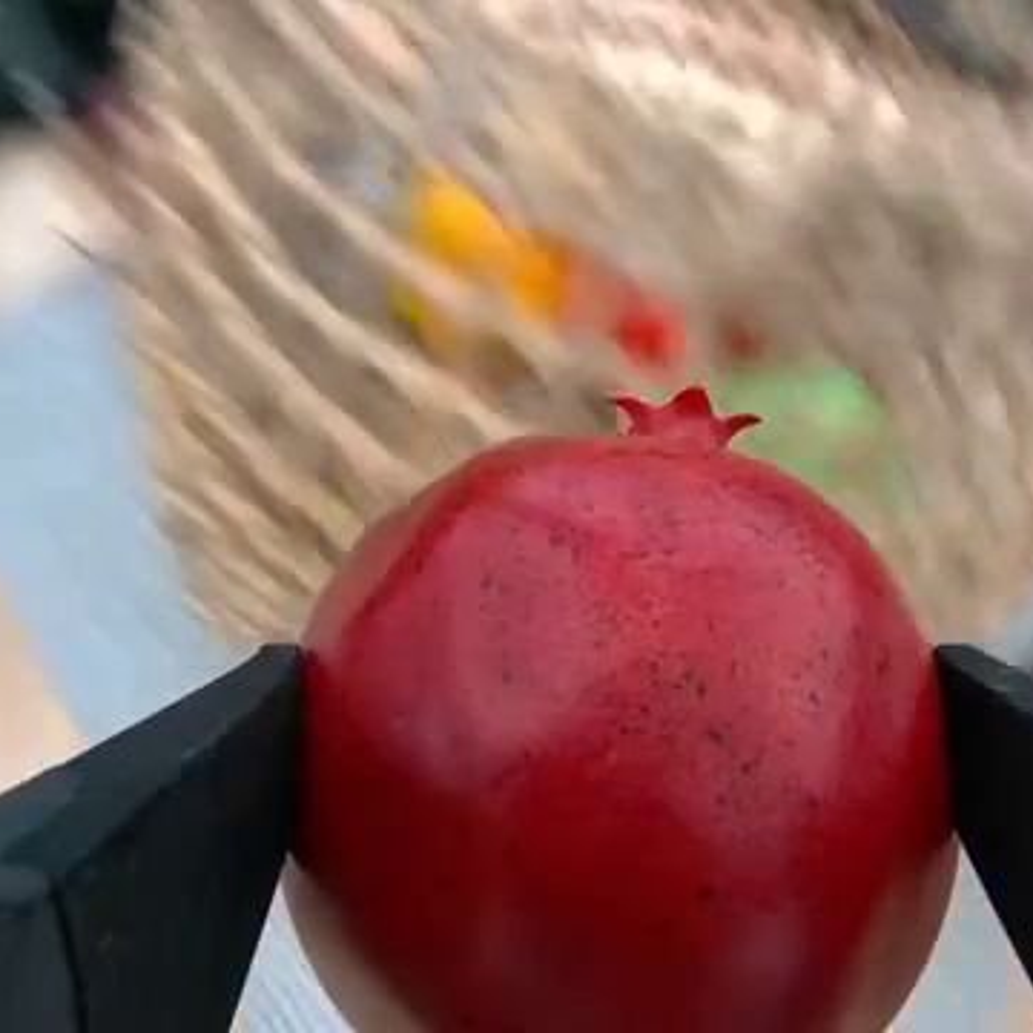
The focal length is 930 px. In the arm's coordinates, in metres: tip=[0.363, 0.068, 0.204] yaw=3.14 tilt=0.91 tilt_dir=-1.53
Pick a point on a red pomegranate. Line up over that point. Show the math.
Red pomegranate: at (624, 730)
Going straight down, the gripper lands at: (631, 682)
Offset right in the picture ≈ -0.002 m
Offset up in the picture ≈ -0.014 m
Picture right, in the arm's axes = (cos(yaw), sin(yaw)) = (cos(3.14), sin(3.14)) = (-1.000, 0.002)
Picture up, in the arm's axes = (-sin(yaw), cos(yaw)) = (-0.002, -1.000)
Move = offset right * picture right + offset up * picture up = -0.002 * (-1.000, 0.002) + (-0.014) * (-0.002, -1.000) = (0.002, 0.014) m
New position = tip + move = (0.363, 0.068) + (0.002, 0.014) = (0.365, 0.082) m
Distance to move = sqrt(0.002^2 + 0.014^2) = 0.014 m
Lined up before moving (within 0.02 m)? 0.014 < 0.02, so yes
